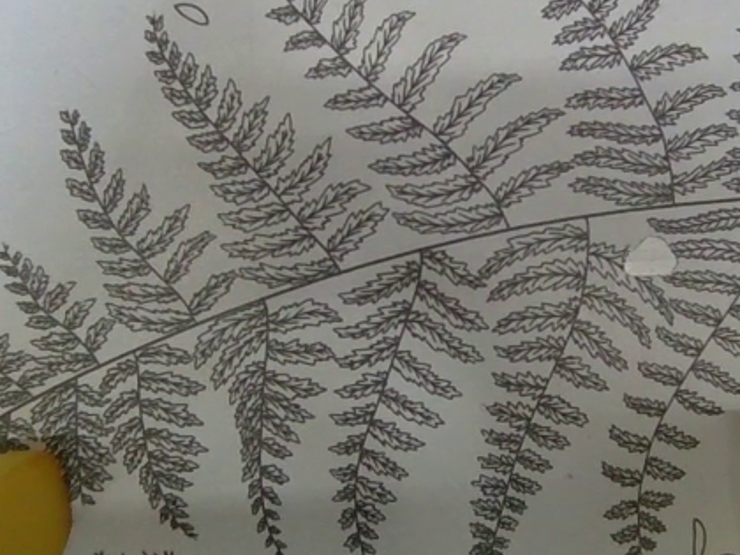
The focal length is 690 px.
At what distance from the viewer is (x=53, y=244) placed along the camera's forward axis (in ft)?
0.32

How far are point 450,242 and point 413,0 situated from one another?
0.04 m

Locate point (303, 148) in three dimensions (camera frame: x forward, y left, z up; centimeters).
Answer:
(9.7, 0.9, 1.8)

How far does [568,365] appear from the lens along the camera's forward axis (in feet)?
0.33

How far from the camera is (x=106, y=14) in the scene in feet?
0.32

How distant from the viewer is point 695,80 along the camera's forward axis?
97 millimetres

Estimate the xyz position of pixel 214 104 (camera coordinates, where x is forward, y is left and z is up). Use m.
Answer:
(0.097, 0.022, 0.025)

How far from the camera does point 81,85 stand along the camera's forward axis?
97 mm

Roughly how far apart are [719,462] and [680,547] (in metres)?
0.01

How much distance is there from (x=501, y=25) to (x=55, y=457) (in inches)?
3.44

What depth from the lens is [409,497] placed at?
0.10 m

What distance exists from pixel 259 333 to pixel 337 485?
0.079 feet

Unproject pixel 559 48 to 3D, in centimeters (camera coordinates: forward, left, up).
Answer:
(9.7, -2.8, 3.3)

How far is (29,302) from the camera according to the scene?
0.10 metres

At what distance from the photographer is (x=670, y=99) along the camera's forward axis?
97mm

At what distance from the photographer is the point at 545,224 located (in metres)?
0.10

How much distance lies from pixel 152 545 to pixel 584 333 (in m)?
0.07

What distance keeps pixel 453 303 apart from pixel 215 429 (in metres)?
0.04
